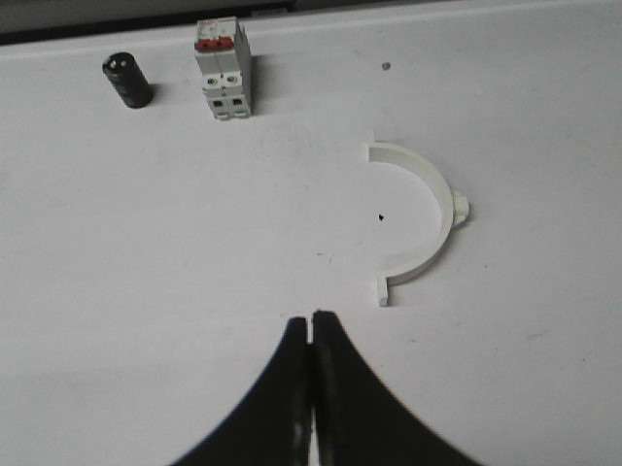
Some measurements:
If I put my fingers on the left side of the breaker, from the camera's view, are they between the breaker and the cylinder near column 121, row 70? yes
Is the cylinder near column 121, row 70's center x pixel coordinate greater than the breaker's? no
